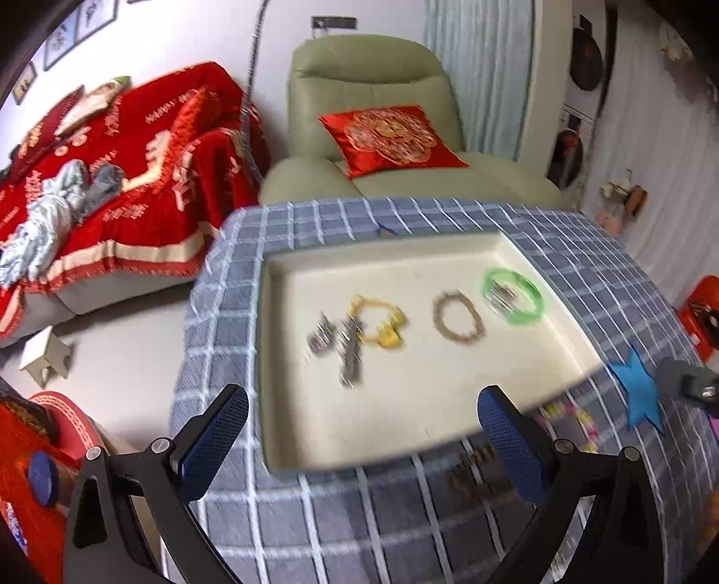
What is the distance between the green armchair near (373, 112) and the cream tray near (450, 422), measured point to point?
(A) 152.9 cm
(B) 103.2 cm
B
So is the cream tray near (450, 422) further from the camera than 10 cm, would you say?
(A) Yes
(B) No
A
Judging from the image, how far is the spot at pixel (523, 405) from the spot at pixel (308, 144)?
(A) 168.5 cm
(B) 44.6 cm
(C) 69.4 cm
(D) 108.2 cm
D
